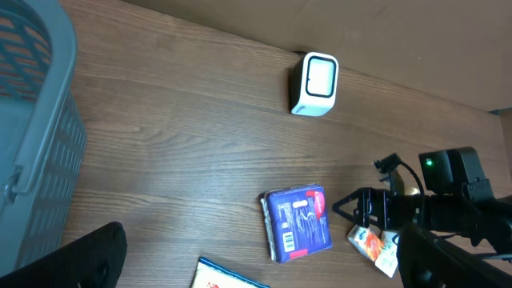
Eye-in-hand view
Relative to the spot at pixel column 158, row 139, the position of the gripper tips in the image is lower.
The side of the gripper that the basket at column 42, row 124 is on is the left.
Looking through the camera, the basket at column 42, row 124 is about 20.1cm away.
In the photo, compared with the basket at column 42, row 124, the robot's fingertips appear lower.
